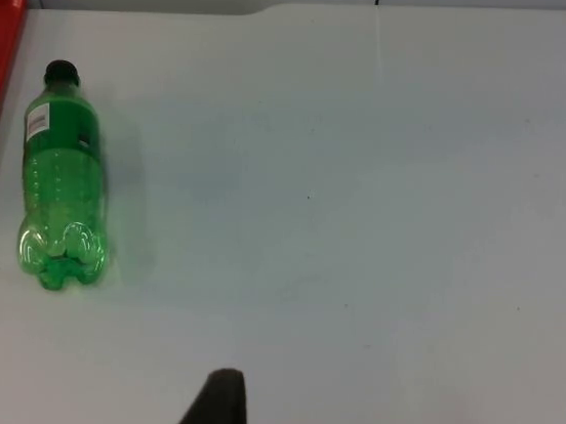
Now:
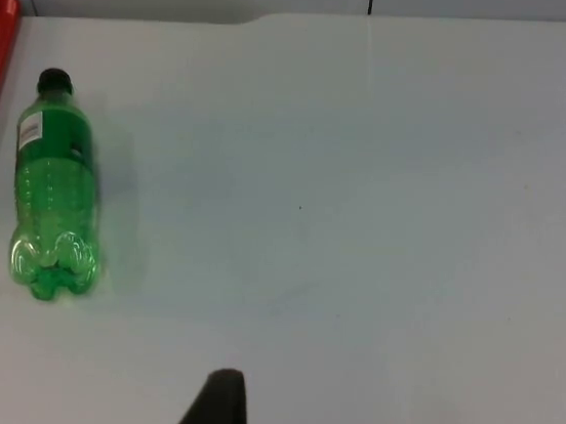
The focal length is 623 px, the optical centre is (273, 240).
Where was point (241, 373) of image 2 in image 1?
on the gripper
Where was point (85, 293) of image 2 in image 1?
[94, 283]
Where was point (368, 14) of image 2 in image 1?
[376, 5]
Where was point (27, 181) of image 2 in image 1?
[34, 172]
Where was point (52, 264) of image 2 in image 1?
[60, 254]
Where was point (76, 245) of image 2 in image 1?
[84, 235]
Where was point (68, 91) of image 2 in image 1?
[75, 83]
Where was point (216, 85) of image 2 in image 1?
[223, 76]
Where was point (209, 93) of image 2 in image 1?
[216, 84]
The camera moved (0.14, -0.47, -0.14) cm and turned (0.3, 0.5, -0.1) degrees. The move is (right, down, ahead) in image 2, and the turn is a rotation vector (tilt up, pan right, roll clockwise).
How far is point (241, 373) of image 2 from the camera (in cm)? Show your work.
Same point in image 1: it moves with the camera, so can't triangulate
Depth ~ 42.9 cm
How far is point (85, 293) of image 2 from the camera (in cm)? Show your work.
Same point in image 1: (94, 283)
Lens distortion: small
With the camera's turn undone = (94, 283) rotated by (-0.3, -0.5, 0.1) degrees = (88, 286)
Parallax in y = 286 - 293 = -7 px, too small to triangulate
Depth ~ 47.4 cm
